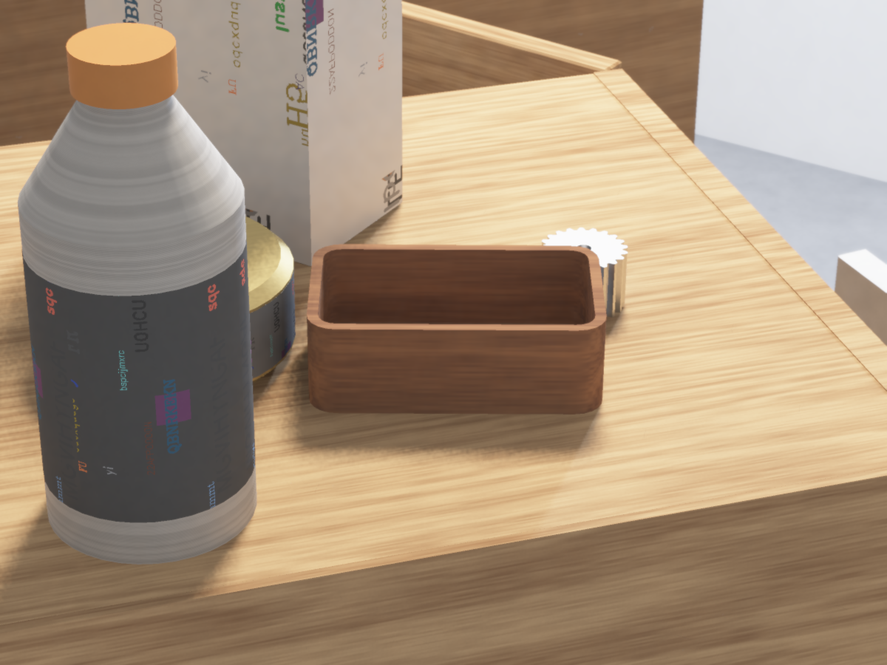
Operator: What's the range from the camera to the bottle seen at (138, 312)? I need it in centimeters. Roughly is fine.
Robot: 64
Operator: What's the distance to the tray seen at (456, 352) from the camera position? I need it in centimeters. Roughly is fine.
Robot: 74
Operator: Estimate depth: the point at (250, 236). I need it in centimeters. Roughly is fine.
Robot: 79
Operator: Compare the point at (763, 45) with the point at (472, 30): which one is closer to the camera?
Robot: point at (472, 30)
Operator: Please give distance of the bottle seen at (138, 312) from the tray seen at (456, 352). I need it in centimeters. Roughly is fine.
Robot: 14
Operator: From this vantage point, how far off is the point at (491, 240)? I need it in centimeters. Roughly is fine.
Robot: 86
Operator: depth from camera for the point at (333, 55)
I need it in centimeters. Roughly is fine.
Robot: 82
